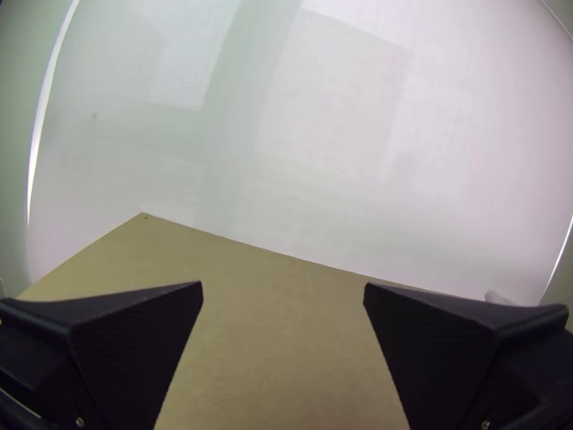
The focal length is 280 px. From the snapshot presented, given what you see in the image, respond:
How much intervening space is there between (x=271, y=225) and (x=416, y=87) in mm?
453

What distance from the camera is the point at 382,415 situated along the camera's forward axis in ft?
0.72

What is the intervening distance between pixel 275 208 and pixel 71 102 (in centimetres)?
55.9

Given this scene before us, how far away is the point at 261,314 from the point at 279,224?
0.816ft

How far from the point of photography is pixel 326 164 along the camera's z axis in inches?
21.79

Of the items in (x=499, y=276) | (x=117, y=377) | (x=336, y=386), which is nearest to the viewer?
(x=117, y=377)

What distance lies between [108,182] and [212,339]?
445 millimetres

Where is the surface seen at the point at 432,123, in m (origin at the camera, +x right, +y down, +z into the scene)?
(0.339, -0.213, 0.550)

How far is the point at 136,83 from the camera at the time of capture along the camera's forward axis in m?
0.47

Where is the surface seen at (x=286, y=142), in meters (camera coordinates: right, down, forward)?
(-0.001, -0.145, 0.535)

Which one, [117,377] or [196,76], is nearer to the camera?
[117,377]

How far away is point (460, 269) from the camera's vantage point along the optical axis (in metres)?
0.65

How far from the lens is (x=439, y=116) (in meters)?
0.55

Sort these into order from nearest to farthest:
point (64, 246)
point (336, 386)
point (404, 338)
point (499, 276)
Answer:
point (404, 338) < point (336, 386) < point (64, 246) < point (499, 276)

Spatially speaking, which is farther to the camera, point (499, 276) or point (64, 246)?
point (499, 276)

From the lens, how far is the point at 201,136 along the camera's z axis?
51.7cm

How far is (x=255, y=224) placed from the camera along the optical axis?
570mm

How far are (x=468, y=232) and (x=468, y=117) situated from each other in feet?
1.00

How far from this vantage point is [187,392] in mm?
195

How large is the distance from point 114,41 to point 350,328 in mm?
748

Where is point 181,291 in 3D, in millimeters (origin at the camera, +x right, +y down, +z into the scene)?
(-35, 26, 86)

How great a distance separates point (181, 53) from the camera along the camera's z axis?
1.538 ft

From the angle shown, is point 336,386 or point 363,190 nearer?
point 336,386
